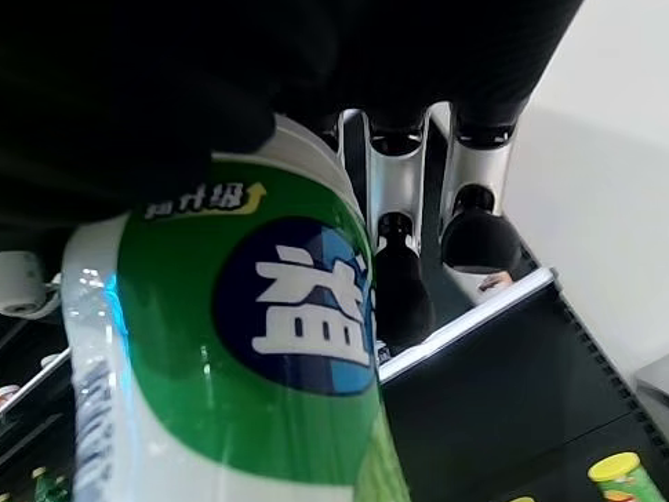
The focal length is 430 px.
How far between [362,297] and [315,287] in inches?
0.49

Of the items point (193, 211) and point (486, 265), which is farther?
point (486, 265)

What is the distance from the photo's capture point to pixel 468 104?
8.5cm

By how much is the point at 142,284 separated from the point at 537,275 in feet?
1.86

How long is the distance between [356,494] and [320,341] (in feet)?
0.08

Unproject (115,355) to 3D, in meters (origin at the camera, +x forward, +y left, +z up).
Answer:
(0.066, 0.033, -0.016)

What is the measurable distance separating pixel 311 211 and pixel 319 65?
1.03 inches

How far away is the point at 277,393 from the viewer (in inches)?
2.43

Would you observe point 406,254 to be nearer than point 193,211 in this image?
No

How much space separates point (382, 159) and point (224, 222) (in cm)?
6.6

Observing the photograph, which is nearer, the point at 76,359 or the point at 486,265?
the point at 76,359

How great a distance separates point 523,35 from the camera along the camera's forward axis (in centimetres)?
6.9

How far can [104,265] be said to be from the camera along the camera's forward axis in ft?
0.24

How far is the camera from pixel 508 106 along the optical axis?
0.285 feet

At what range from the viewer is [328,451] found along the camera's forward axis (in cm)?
6.1

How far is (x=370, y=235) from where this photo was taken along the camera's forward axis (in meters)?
0.14

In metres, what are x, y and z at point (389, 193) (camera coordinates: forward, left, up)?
(0.132, -0.017, 0.017)

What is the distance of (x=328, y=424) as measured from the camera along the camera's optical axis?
0.06m

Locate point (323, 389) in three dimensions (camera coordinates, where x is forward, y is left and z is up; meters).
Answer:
(0.065, 0.002, -0.021)

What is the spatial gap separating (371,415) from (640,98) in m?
0.98

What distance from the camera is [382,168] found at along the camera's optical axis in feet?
0.42
